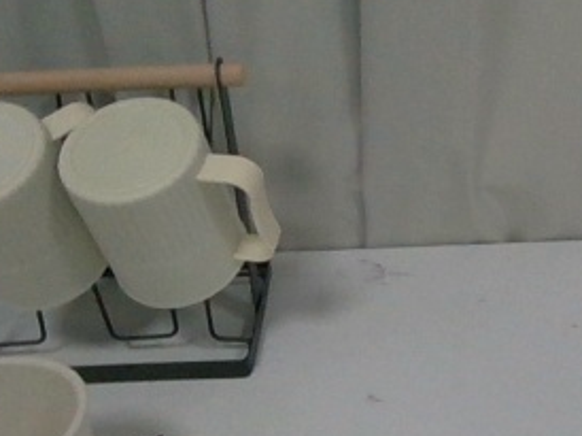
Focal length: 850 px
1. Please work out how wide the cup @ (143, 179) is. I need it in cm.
Around 8.7cm
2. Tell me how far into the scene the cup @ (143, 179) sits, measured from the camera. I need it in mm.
Around 425mm
